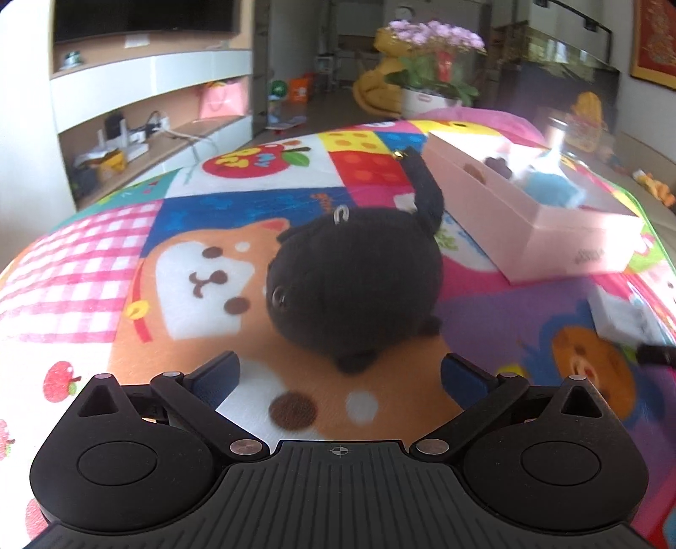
> Point 277,506 is how far from the camera? Tell me briefly.
Measured from the camera, point 277,506 is 4.3 cm away.
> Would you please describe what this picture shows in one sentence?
A gripper faces a black plush toy on a colourful patchwork cloth, with an open pink box of items nearby and a living space behind.
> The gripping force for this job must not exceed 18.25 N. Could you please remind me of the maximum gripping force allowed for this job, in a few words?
18.25 N
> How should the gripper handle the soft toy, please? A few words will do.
Grip its body gently
> If you measured from the camera, would the colourful play mat at 85,270 or the black plush toy at 359,292 be closer? Answer in a sentence.
Between the black plush toy at 359,292 and the colourful play mat at 85,270, the nearer to the camera turns out to be the black plush toy.
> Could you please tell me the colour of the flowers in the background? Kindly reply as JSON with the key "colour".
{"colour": "purple"}
> How far into the scene is point 75,211, counting from the camera? Answer in a sentence.
From where the picture was taken, point 75,211 is about 79.0 cm away.
